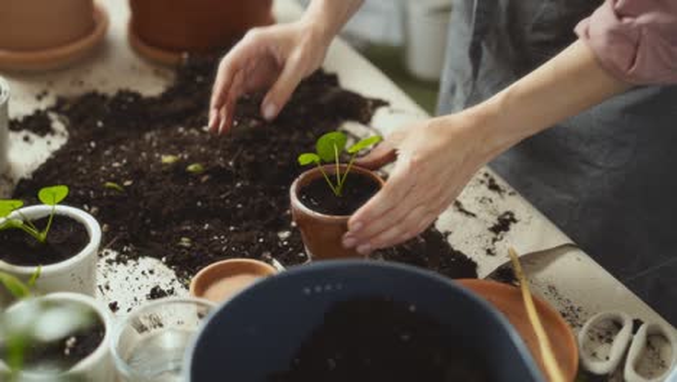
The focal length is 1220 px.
Input: How far from the camera would you say the terracotta saucer located at (227, 278) is (m)?
Output: 1.28 m from the camera.
Input: What distance is the terracotta pot located at (320, 223) from the camera at (m)?
Output: Somewhere near 1.29 m.
Input: Estimate how far from the lens the small sprout located at (333, 154) is. Answer in m.
Output: It's 1.39 m away.
Input: How far does pixel (48, 132) lie from the point of view of this shot (m)?
Output: Maybe 1.57 m.
Input: distance the small sprout located at (333, 154) and the terracotta saucer located at (227, 278)
Answer in m.
Output: They're about 0.21 m apart.
